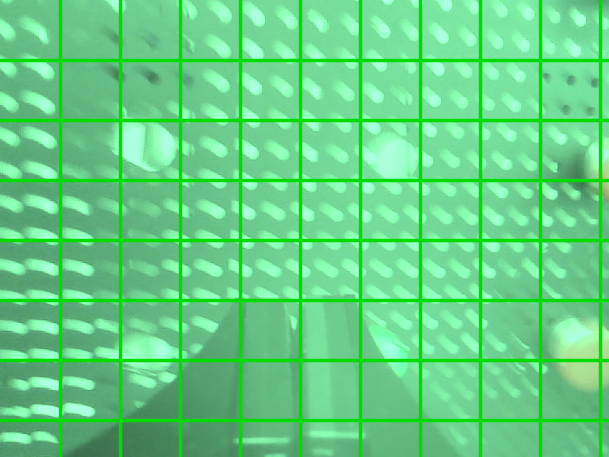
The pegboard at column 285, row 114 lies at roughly 23.8 cm from the camera.
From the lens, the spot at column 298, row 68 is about 23.3 cm away.
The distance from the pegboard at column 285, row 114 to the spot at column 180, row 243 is 8.6 cm.
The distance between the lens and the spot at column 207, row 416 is 7.0 cm.
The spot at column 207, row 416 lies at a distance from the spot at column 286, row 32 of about 20.0 cm.
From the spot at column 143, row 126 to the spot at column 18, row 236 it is 8.2 cm.
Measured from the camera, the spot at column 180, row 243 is 24.4 cm away.
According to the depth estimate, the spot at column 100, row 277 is 24.0 cm from the camera.
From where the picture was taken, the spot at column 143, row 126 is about 22.8 cm away.
